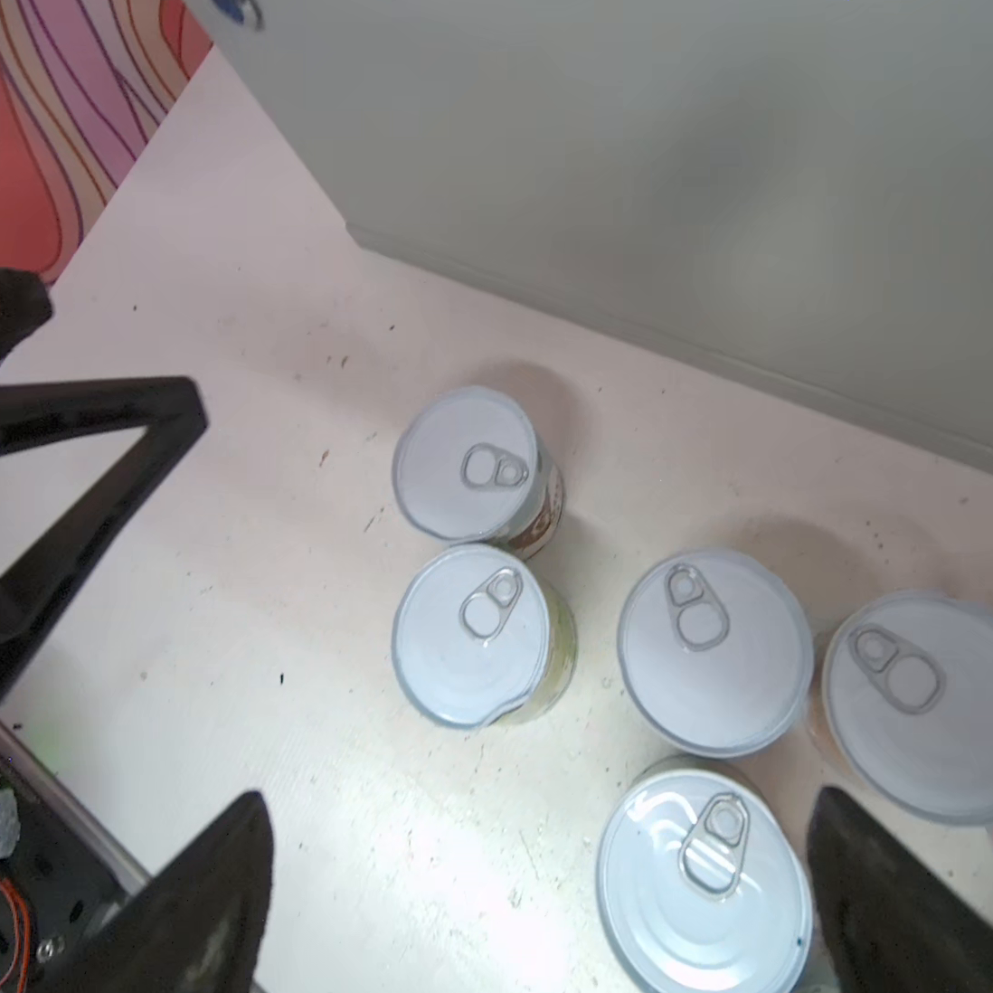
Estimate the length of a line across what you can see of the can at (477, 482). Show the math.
True size ≈ 7.1 cm
Edge pixels: (466, 542), (496, 392)
Size in pixels = √((496 − 466)² + (542 − 392)²) = 153 px
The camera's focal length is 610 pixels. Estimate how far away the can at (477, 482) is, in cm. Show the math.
Distance from the camera = focal length × true size ÷ size in pixels = 610 × 7.1 ÷ 153 = 28.3 cm
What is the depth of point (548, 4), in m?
0.189
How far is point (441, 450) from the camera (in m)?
0.300
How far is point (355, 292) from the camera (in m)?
0.424
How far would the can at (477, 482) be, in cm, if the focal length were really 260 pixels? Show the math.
Distance from the camera = focal length × true size ÷ size in pixels = 260 × 7.1 ÷ 153 = 12.1 cm
